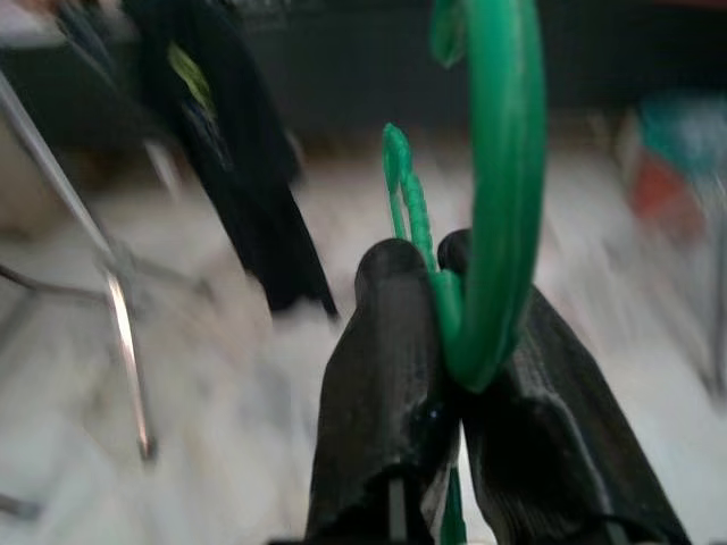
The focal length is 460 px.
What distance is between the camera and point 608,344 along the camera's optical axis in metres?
0.943

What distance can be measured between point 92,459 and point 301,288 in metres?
0.539

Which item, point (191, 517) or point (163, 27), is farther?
point (191, 517)

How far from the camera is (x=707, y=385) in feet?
2.832

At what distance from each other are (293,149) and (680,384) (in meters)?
0.848

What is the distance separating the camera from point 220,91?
0.524 metres

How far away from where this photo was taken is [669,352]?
92.0 cm

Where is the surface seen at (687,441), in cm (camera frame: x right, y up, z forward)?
(56.8, -31.9, 80.6)

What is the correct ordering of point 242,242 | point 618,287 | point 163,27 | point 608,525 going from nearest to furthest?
point 608,525 → point 163,27 → point 242,242 → point 618,287

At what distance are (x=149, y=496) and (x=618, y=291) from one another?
1.063 metres

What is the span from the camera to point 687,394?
2.813ft

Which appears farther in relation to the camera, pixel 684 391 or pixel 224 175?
pixel 684 391

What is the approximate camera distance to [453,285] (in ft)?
0.223

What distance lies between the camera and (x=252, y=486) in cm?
81.2

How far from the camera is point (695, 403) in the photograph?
2.774 ft

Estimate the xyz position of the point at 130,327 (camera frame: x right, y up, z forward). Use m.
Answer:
(-0.436, -0.120, 0.831)

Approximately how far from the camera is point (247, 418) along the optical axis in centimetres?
90.1

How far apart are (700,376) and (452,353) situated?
3.464ft

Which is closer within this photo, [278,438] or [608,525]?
[608,525]

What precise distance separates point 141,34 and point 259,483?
733mm

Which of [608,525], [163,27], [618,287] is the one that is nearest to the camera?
[608,525]

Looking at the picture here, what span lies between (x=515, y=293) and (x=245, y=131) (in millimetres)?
519

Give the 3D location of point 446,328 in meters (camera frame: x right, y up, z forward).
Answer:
(0.011, -0.009, 0.062)
